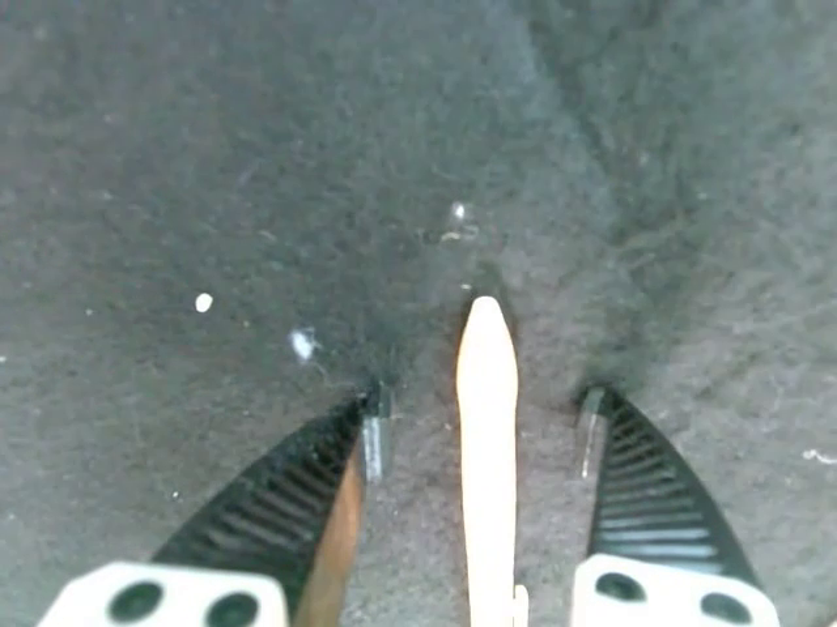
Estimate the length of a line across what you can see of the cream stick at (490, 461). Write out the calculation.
Actual span ~ 1.3 cm
Endpoints: (460, 462), (515, 461)
Span in pixels = sqrt((515 - 460)**2 + (462 - 461)**2) = 55 px
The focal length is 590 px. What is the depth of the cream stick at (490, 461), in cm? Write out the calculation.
Distance from the camera = focal length * actual span / span in pixels = 590 * 1.3 / 55 = 13.9 cm
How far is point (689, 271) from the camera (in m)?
0.118
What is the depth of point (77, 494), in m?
0.164
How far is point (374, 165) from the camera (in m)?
0.111
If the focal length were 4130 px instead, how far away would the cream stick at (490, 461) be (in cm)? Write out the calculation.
Distance from the camera = focal length * actual span / span in pixels = 4130 * 1.3 / 55 = 97.6 cm
